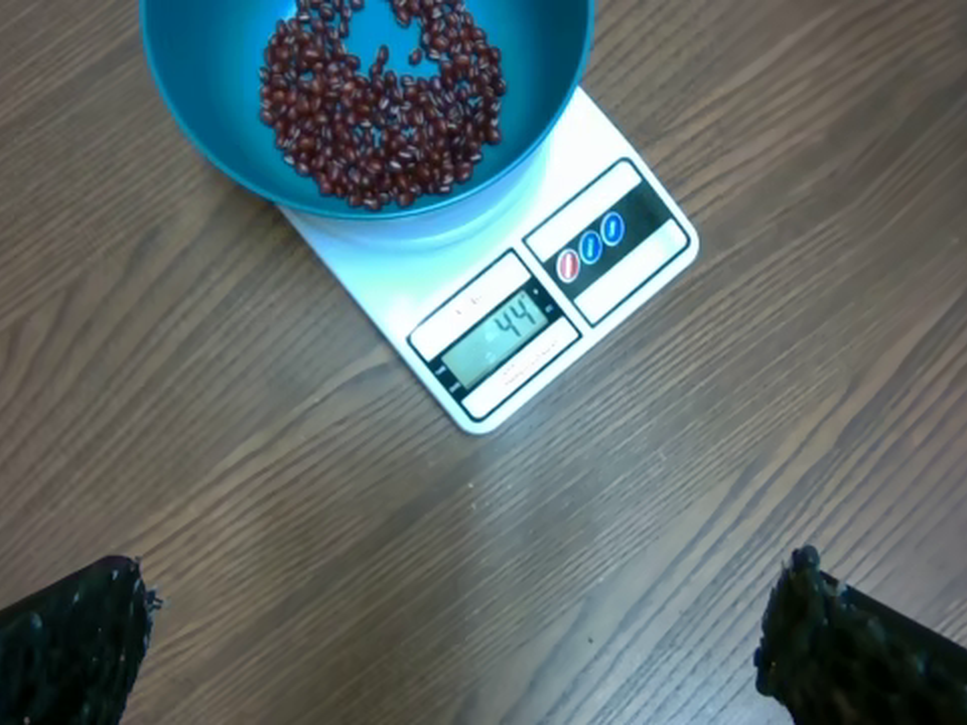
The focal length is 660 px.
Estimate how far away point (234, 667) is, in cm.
31.7
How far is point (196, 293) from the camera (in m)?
0.331
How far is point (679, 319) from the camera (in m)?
0.338
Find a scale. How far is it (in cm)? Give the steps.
Pixel: (498, 280)
Edge pixels: (379, 327), (618, 131)
Apparent span = sqrt((618 - 379)^2 + (327 - 131)^2) = 309 px
Actual span: about 15.1 cm
Distance from the camera = focal length * actual span / apparent span = 660 * 15.1 / 309 = 32.3 cm
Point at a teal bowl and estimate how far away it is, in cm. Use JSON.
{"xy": [208, 37], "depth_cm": 27.1}
